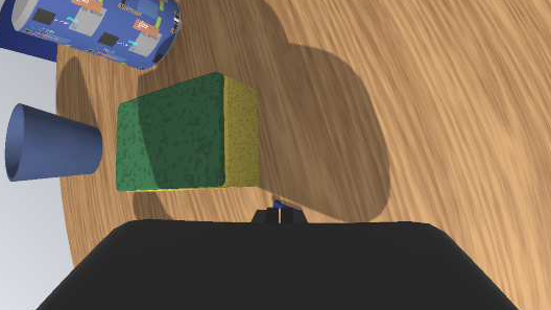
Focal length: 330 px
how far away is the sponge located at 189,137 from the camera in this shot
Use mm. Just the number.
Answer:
171
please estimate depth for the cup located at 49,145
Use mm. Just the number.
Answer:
227
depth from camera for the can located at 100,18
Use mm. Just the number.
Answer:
182
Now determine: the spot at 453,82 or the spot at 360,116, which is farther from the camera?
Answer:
spot at 360,116
